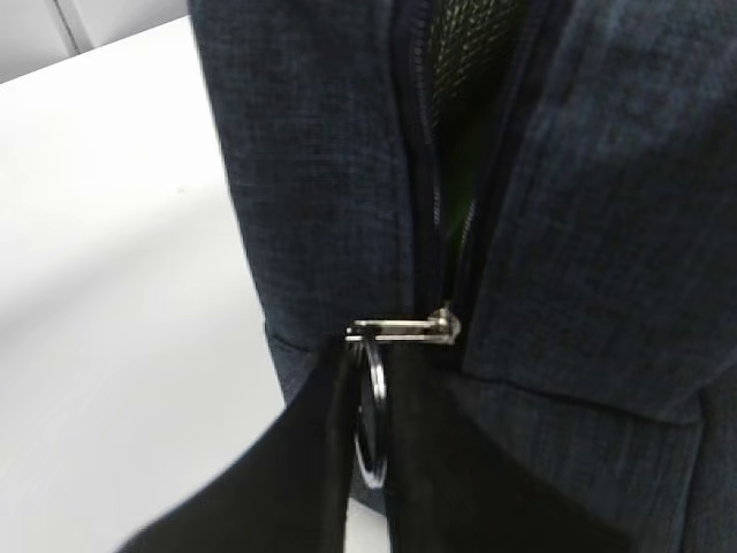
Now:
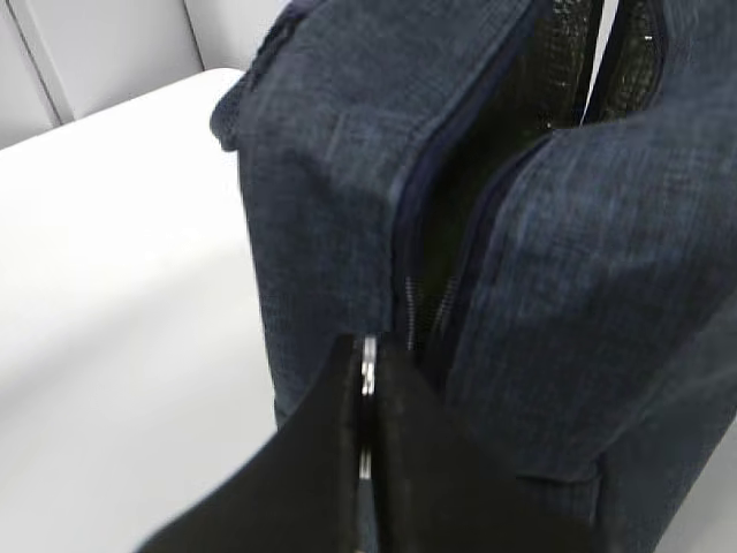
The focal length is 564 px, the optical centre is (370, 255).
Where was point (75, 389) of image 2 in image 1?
[69, 314]
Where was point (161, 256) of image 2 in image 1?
[171, 182]
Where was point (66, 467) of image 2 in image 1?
[52, 393]
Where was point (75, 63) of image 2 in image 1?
out of view
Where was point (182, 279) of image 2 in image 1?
[191, 205]
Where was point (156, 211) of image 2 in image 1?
[168, 137]
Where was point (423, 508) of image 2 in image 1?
on the gripper
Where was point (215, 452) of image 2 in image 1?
[214, 383]
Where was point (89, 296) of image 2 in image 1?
[92, 221]
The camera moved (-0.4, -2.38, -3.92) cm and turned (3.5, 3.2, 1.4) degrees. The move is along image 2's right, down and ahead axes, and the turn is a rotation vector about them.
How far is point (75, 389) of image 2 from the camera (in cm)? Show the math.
Match in image 1: (69, 314)
Lens distortion: small
Without the rotation = (69, 314) rotated by (-3.5, -3.2, -1.4) degrees = (26, 360)
Disparity in x = 26 - 75 = -49 px
Pixels from centre = 26 - 370 = -344 px
Depth = (focal length · move right - pixels from centre · move ahead) / disparity = (564 · (-0.4) - (-344) · (-3.92)) / (-49) = (-225.6 - 1348.48) / (-49) = -1574.08 / (-49) = 32.1 cm
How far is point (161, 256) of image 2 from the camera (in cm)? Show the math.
Match in image 1: (171, 182)
Lens distortion: small
Without the rotation = (171, 182) rotated by (-3.5, -3.2, -1.4) degrees = (135, 221)
Disparity in y = 221 - 256 = -35 px
Pixels from centre = 221 - 255 = -34 px
Depth = (focal length · move down - pixels from centre · move ahead) / disparity = (564 · (-2.38) - (-34) · (-3.92)) / (-35) = (-1342.32 - 133.28) / (-35) = -1475.6 / (-35) = 42.2 cm
